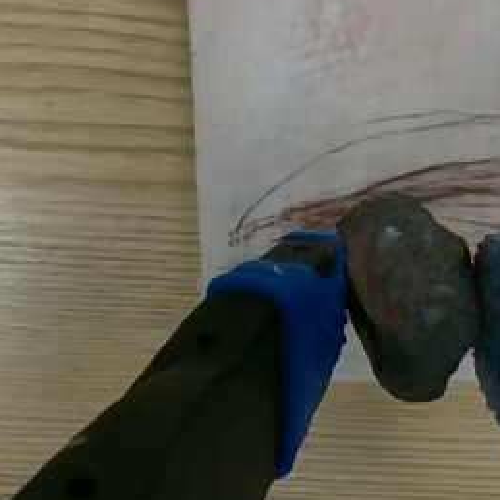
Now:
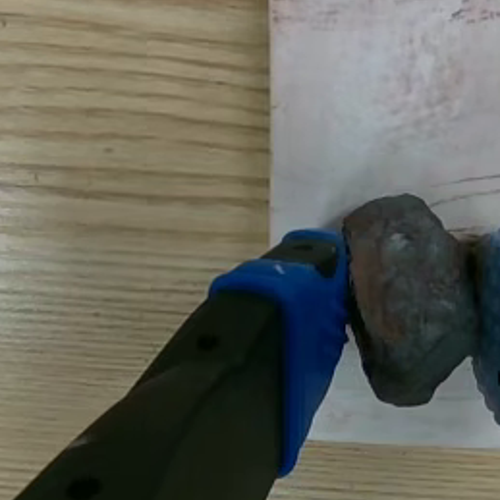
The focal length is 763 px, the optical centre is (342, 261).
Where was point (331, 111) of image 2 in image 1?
[246, 56]
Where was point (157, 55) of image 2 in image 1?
[91, 11]
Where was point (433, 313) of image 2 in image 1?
moved
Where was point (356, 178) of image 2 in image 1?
[273, 120]
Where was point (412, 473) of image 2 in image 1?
[351, 415]
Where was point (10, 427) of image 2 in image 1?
out of view
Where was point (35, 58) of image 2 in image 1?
out of view
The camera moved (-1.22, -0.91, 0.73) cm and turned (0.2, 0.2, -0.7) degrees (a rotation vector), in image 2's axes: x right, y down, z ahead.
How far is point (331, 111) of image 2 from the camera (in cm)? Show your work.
Match in image 1: (246, 56)
Lens distortion: small
With the camera's turn undone = (246, 56) rotated by (-0.2, -0.2, 0.7) degrees = (246, 58)
Parallax in x = 246 − 331 = -85 px
Pixels from centre = 246 − 342 = -96 px
Depth = (focal length × move right − pixels from centre × move ahead) / parallax = (763 × (-1.22) − (-96) × 0.73) / (-85) = (-930.86 − (-70.08)) / (-85) = -860.78 / (-85) = 10.1 cm
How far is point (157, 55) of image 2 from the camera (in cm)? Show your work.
Match in image 1: (91, 11)
Lens distortion: small
With the camera's turn undone = (91, 11) rotated by (-0.2, -0.2, 0.7) degrees = (91, 11)
Parallax in x = 91 − 157 = -66 px
Pixels from centre = 91 − 342 = -251 px
Depth = (focal length × move right − pixels from centre × move ahead) / parallax = (763 × (-1.22) − (-251) × 0.73) / (-66) = (-930.86 − (-183.23)) / (-66) = -747.63 / (-66) = 11.3 cm
